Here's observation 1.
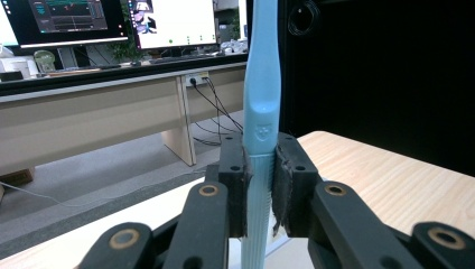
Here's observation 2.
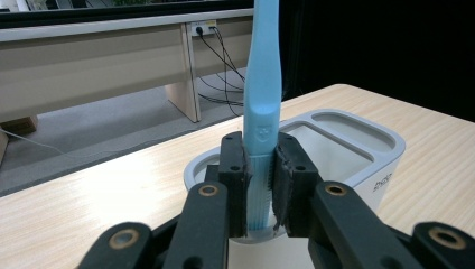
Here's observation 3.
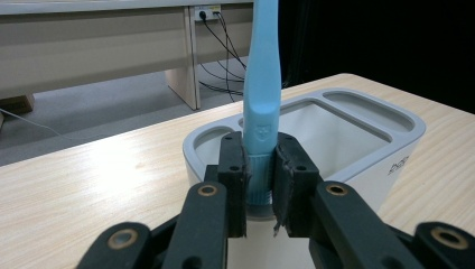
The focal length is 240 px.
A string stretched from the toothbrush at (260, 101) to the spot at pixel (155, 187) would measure 0.21 meters.
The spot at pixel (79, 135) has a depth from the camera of 1.50 meters.
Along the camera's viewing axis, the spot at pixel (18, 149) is 1.37 meters out.
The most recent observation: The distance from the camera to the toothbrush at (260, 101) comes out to 0.08 meters.
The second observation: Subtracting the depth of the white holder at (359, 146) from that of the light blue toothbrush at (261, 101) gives -0.08 meters.
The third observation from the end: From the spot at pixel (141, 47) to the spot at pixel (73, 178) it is 1.08 meters.
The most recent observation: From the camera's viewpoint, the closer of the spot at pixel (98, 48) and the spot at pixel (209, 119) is the spot at pixel (209, 119).
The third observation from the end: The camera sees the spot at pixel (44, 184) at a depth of 1.73 meters.
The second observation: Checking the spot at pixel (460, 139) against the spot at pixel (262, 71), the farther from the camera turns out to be the spot at pixel (460, 139).
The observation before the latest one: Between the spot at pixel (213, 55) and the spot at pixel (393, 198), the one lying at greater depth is the spot at pixel (213, 55).
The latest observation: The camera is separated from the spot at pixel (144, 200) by 0.25 meters.
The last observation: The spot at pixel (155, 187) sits 0.26 meters from the camera.
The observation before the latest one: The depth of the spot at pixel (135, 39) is 1.29 meters.
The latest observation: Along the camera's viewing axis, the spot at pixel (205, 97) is 1.93 meters out.
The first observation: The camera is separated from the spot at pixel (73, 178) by 1.77 meters.
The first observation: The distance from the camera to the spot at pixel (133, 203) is 1.48 meters.
